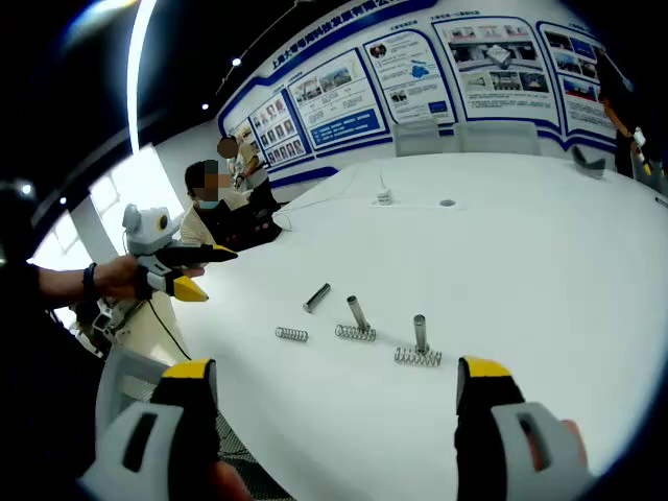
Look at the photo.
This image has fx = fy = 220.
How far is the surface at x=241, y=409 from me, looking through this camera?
8.6 inches or so.

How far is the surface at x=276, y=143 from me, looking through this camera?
121.0 inches or so.

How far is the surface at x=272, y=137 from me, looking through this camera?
118.4 inches or so.

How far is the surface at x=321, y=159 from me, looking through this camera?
110.5 inches or so.

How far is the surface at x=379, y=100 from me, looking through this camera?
71.5 inches or so.

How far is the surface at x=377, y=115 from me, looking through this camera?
76.9 inches or so.

